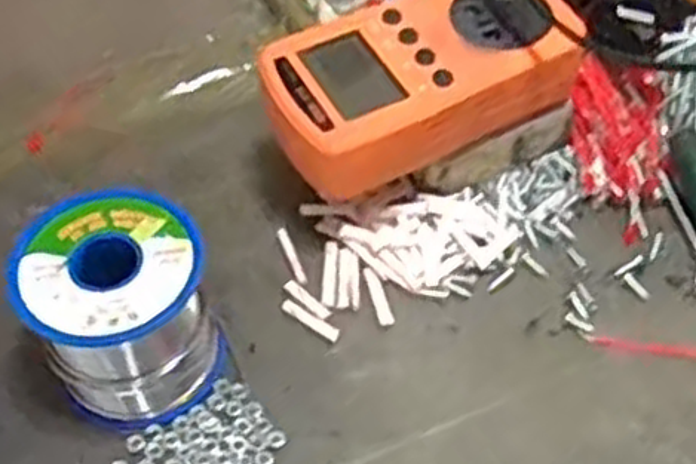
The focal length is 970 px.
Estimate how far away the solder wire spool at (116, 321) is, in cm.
36.0
